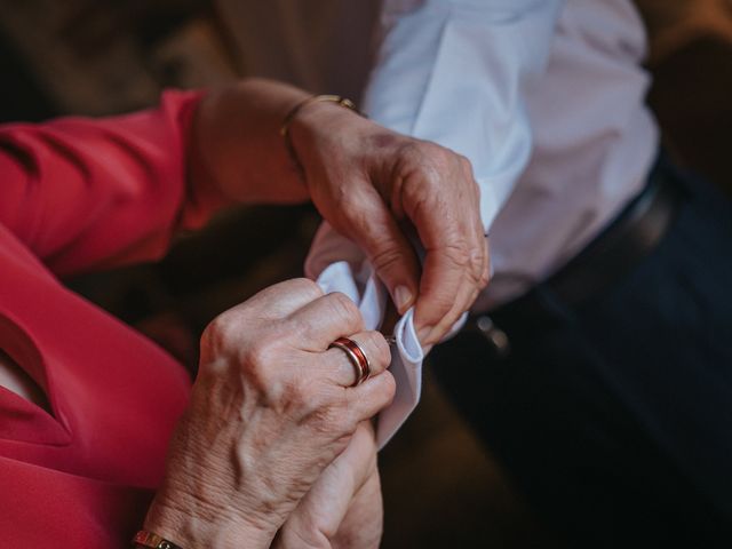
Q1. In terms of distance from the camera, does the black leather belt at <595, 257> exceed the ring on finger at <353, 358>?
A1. yep

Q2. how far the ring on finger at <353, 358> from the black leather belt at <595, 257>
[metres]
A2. That's roughly 0.248 m.

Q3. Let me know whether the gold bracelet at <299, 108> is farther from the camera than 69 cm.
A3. nope

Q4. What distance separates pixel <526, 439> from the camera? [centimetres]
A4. 70.9 cm.

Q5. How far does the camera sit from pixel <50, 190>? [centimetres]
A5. Estimated at 55.5 cm.

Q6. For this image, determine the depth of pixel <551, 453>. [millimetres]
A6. It's about 699 mm away.

